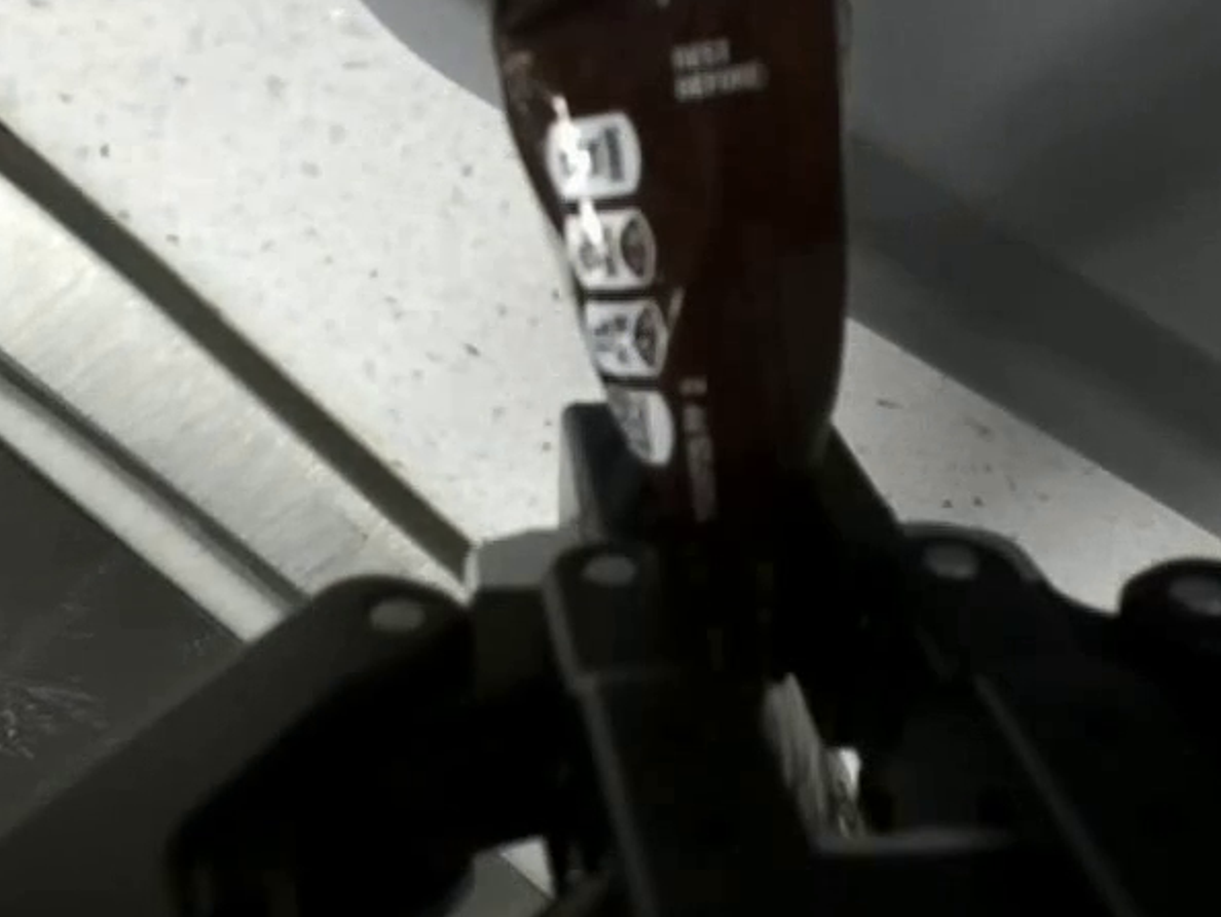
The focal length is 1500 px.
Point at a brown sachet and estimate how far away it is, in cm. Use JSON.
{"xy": [687, 175], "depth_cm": 12.5}
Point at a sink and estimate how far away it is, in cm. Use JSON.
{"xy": [1, 260], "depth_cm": 24.2}
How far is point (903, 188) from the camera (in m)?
0.222
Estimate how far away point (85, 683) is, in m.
0.461
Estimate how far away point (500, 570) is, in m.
0.137
